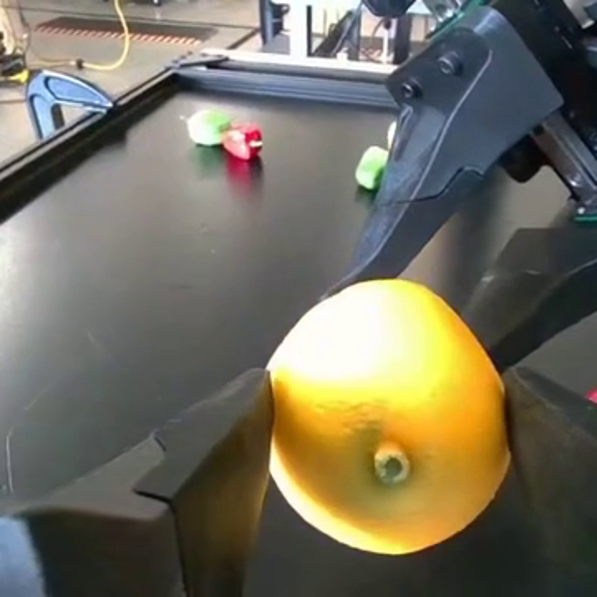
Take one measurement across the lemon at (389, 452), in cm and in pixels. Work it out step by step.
Physical span ≈ 5.3 cm
Edges: (386, 281), (391, 554)
Span in the image = √((391 − 386)² + (554 − 281)²) = 273 px
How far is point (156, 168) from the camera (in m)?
0.461
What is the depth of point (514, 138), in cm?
13.1
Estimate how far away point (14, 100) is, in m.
2.978
